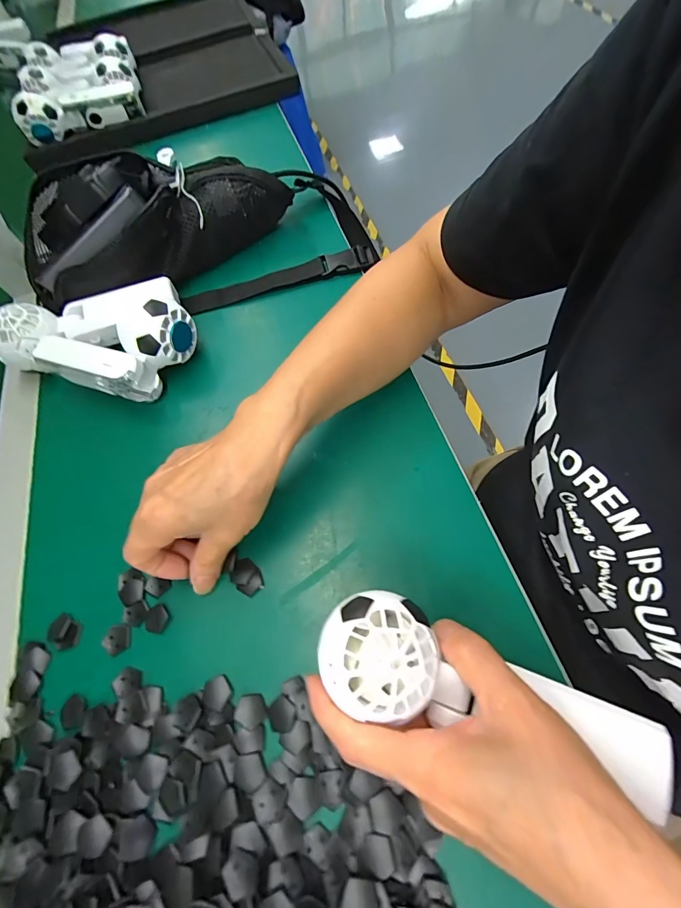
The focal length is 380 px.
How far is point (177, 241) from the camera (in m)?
0.357
